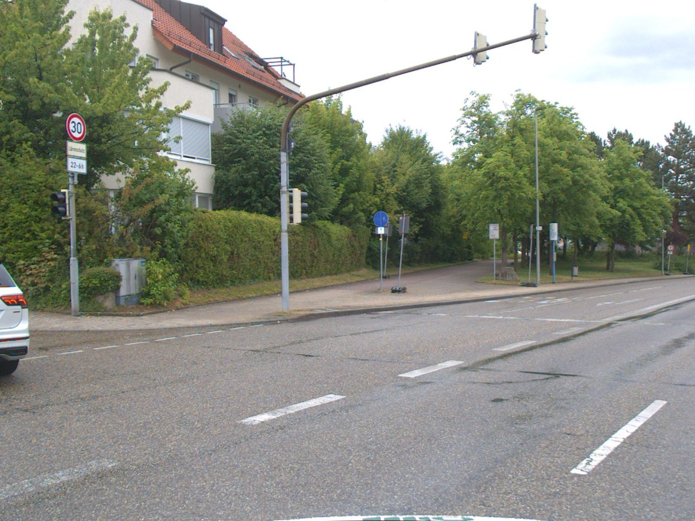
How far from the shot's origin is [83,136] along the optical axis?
16.2 metres

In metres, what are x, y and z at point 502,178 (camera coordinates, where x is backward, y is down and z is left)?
(-36.32, -4.11, -8.13)

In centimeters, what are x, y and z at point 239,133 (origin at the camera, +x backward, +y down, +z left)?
(-2942, -505, 446)

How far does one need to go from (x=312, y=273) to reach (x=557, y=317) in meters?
14.8

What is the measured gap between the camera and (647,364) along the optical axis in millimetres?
9595

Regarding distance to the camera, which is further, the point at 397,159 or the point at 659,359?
the point at 397,159

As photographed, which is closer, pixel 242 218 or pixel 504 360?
pixel 504 360

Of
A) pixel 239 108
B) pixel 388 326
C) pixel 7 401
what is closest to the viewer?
pixel 7 401

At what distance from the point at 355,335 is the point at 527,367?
4738 millimetres

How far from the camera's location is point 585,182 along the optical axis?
40456 millimetres

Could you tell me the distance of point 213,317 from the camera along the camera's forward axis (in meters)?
16.9

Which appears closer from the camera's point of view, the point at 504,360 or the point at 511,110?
the point at 504,360

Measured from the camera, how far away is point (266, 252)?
25.7 meters

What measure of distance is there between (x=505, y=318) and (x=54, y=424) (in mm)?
12567

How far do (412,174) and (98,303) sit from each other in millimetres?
27562

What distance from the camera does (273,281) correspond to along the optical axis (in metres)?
26.6

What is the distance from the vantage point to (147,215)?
18893 mm

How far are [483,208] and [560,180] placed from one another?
22.0 ft

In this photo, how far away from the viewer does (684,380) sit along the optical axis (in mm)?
8387

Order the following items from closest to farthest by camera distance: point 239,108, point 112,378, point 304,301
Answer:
point 112,378 < point 304,301 < point 239,108

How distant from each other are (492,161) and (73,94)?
22365 mm

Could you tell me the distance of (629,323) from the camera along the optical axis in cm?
1570

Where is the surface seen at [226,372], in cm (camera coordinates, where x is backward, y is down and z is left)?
(-954, 144, 162)
